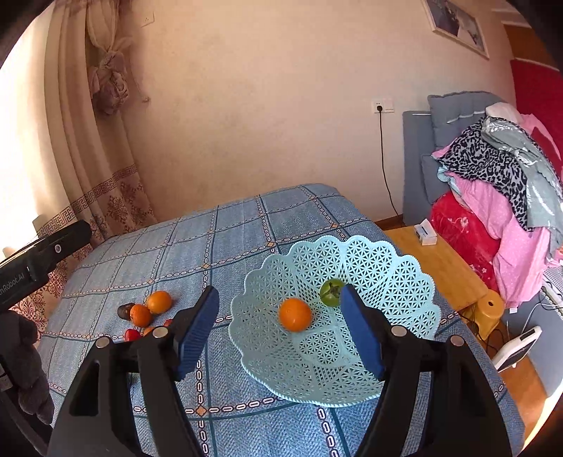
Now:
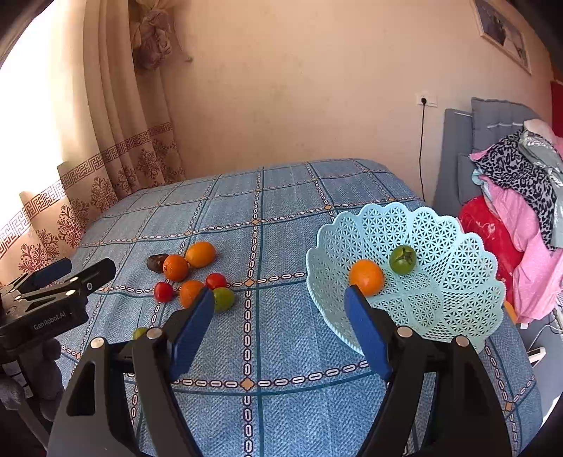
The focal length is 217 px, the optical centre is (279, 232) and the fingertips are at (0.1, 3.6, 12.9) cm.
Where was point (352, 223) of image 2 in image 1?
[282, 263]
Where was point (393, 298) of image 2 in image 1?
[324, 331]
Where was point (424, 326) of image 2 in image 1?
[356, 355]
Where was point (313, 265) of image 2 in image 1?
[240, 310]
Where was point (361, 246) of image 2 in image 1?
[294, 283]
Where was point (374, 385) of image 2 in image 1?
[306, 411]
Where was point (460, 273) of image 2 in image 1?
[397, 297]
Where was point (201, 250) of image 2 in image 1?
[159, 298]
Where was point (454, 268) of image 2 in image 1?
[392, 292]
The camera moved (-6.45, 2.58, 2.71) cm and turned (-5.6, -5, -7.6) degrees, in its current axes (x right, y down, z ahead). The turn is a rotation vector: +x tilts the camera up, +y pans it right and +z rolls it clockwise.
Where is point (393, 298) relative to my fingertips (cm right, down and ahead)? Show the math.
In image 1: (324, 331)
Lens distortion: too large to triangulate
Depth ≈ 20.0 cm
Right of the camera ≈ 12.1 cm
Down from the camera ≈ 7.1 cm
Offset = (right, down, depth) - fingertips = (12.1, 7.1, 20.0) - (0.1, 3.6, 12.9) = (12.0, 3.5, 7.1) cm
Between the fingers? no
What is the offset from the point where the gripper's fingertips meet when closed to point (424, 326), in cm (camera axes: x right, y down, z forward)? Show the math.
In image 1: (356, 355)
Lens distortion: too large to triangulate
Depth ≈ 16.6 cm
Right of the camera ≈ 14.5 cm
Down from the camera ≈ 9.4 cm
Offset = (right, down, depth) - fingertips = (14.5, 9.4, 16.6) - (0.1, 3.6, 12.9) = (14.4, 5.8, 3.7) cm
Between the fingers? no
